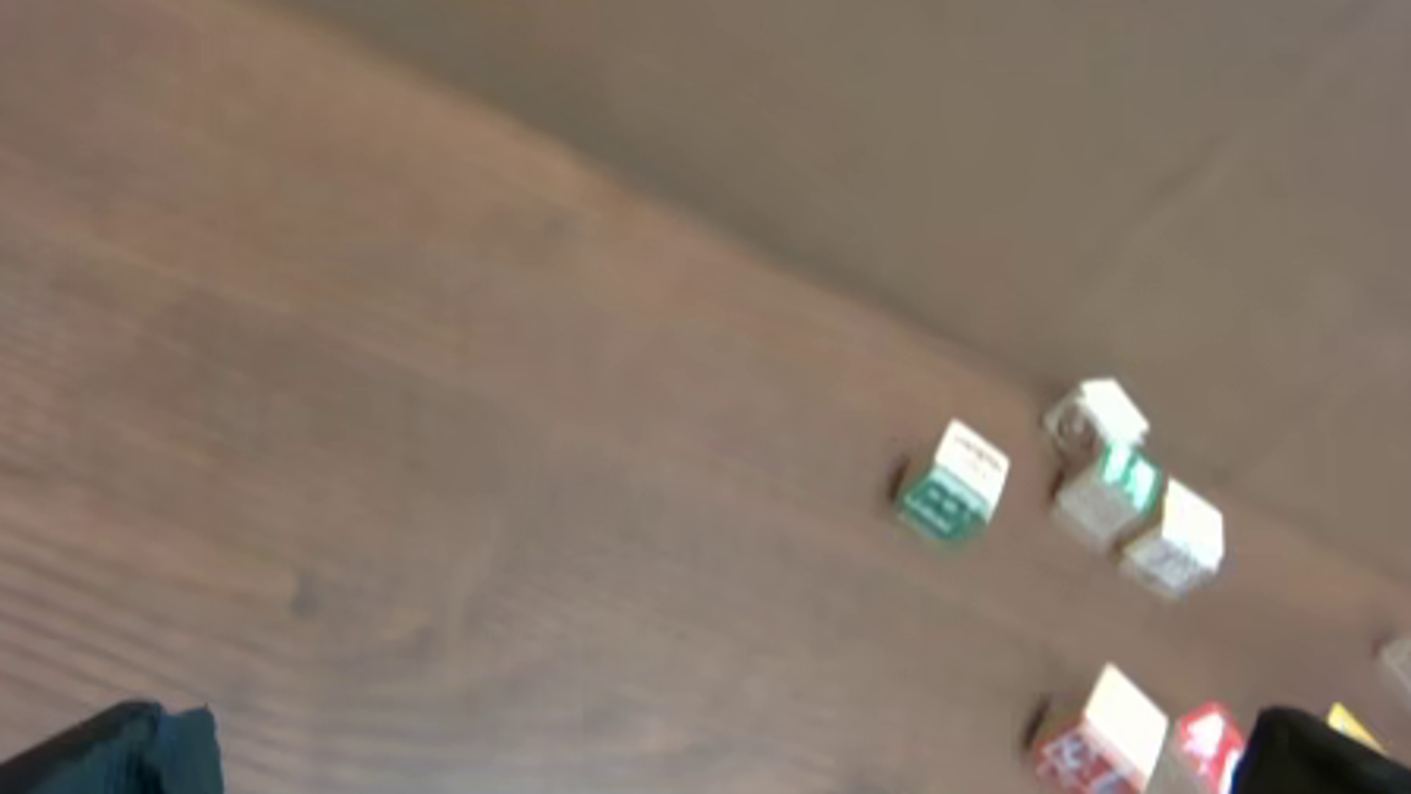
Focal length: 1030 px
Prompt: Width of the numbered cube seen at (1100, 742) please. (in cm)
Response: From the image, the width of the numbered cube seen at (1100, 742) is estimated at 4 centimeters.

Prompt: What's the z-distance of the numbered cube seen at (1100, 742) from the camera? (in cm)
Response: The depth of the numbered cube seen at (1100, 742) is 34 centimeters.

